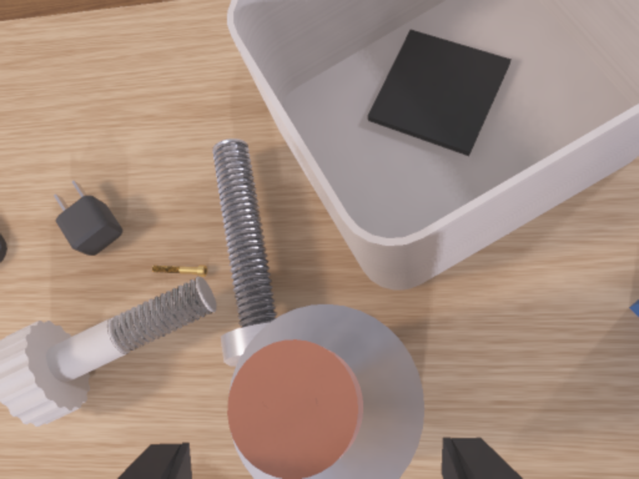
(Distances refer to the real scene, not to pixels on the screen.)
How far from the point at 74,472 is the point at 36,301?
96 millimetres

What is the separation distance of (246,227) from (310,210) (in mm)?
42

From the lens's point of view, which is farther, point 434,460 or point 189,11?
point 189,11

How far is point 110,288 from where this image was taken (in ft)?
0.979

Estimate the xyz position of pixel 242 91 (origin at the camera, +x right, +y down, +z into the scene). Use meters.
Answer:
(-0.046, -0.088, 0.319)

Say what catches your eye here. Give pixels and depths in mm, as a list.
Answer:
- charger (87, 223): 287 mm
- bottle (320, 401): 119 mm
- bin (426, 180): 282 mm
- tile (439, 91): 288 mm
- bolt (242, 246): 265 mm

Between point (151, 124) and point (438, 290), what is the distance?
0.196 m

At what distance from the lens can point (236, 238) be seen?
26.5 centimetres

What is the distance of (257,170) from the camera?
0.303 m

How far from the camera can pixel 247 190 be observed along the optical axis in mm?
274

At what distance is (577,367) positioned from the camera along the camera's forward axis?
0.248 m

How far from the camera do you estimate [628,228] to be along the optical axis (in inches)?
10.29

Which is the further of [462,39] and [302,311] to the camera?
[462,39]

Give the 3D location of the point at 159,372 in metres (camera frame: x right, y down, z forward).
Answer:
(-0.084, 0.070, 0.281)

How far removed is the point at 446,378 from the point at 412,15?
20.2 centimetres

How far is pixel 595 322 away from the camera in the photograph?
252 mm

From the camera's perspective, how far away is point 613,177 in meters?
0.269
